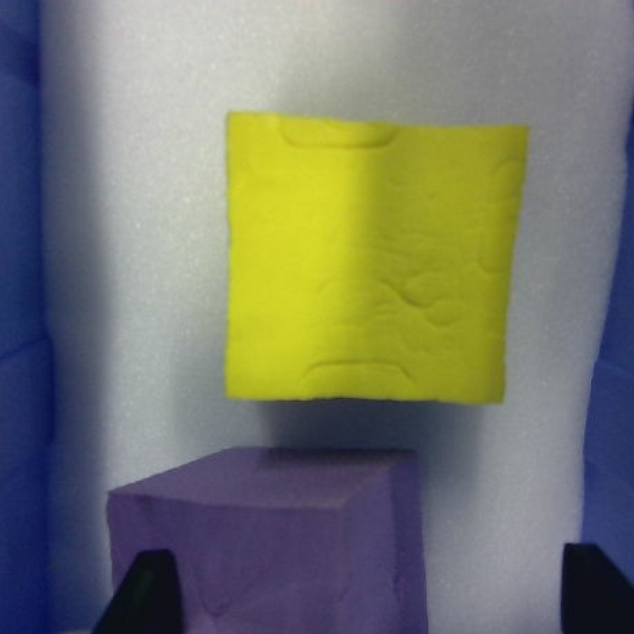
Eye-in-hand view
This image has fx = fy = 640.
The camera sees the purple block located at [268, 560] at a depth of 5.0 inches.
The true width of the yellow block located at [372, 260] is 2.2 inches.
